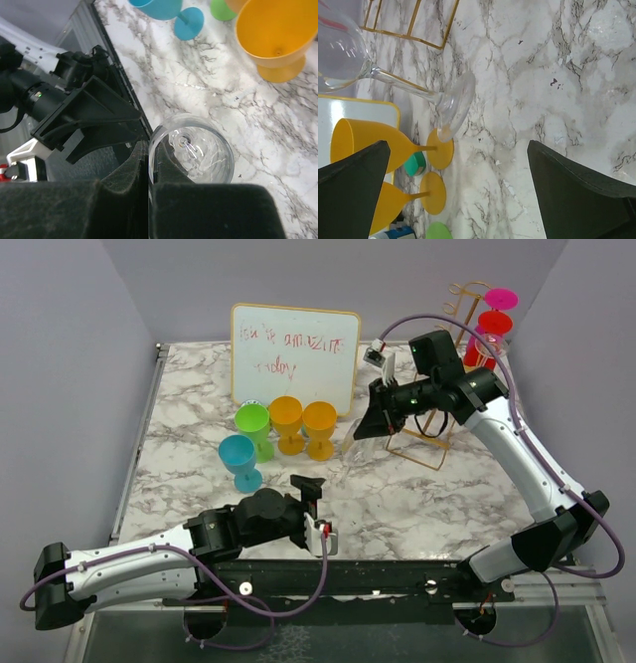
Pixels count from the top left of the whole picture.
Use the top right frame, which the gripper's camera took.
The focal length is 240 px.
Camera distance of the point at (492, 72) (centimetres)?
About 35.6 cm from the camera.
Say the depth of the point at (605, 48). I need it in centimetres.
Depth: 25.5 cm.
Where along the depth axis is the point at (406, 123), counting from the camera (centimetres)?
49.8 cm from the camera.
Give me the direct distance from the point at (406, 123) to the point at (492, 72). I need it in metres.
Best guess: 0.237 m.
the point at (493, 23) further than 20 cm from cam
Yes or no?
Yes.
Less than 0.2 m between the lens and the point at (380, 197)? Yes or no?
No.
